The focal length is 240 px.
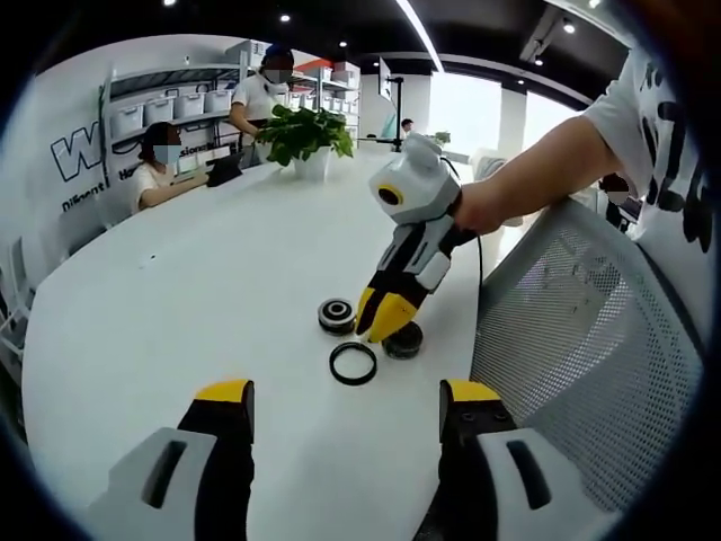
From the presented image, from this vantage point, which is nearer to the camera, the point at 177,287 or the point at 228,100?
the point at 177,287

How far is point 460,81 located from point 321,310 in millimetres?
5580

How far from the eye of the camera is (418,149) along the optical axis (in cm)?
19.0

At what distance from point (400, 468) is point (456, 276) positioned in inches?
11.10

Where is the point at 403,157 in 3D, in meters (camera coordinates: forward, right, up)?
(0.204, 0.044, 0.112)

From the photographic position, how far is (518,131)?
334.2 cm

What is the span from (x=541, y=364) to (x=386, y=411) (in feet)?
0.518

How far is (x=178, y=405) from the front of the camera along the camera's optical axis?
160 mm

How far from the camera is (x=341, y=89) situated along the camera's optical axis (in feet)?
10.856

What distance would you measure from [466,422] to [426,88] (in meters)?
5.636

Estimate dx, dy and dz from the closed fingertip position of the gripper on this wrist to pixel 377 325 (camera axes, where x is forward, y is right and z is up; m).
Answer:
(0.091, 0.014, 0.015)

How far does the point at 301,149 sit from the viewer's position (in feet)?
2.446

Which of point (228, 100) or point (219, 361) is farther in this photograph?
point (228, 100)

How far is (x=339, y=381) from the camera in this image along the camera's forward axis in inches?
8.09

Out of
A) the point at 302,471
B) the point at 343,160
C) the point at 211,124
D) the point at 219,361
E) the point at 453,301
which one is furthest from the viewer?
the point at 211,124

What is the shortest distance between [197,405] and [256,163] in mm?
1576

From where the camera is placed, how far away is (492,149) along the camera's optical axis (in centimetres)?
379.1

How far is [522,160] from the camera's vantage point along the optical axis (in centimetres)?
21.3

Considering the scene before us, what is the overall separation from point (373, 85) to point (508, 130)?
2.946m

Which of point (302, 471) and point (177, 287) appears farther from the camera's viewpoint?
point (177, 287)

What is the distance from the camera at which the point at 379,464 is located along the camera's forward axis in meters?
0.141

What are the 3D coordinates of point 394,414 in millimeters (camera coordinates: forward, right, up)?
(179, 32, -119)

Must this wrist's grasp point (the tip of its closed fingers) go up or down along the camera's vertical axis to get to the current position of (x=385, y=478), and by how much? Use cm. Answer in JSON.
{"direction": "down", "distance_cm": 9.5}

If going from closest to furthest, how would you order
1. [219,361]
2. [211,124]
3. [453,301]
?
[219,361], [453,301], [211,124]

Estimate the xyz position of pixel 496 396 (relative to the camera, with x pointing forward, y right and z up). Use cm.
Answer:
(8.2, 6.1, -5.3)

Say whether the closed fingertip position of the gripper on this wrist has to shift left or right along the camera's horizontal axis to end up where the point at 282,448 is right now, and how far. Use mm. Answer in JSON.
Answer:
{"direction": "left", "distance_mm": 64}

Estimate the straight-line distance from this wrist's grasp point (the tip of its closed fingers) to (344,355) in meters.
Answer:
0.119
